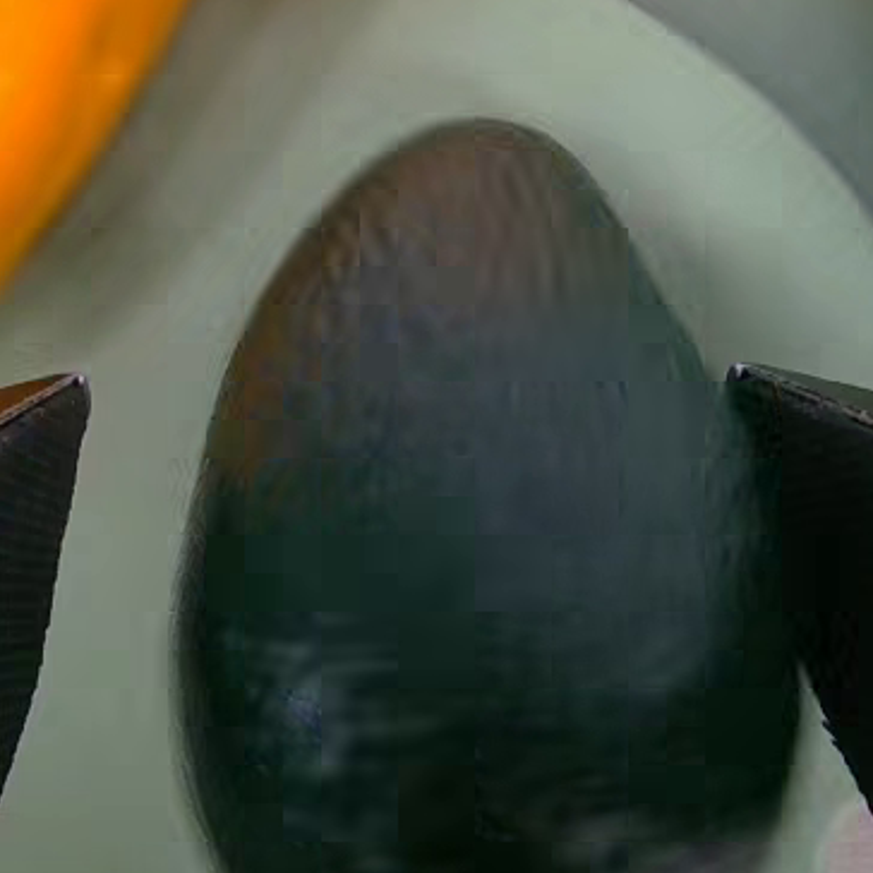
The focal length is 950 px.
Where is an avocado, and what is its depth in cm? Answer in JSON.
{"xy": [483, 660], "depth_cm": 6.9}
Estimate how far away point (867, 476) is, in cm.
7.6
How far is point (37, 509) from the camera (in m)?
0.09
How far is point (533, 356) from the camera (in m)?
0.08
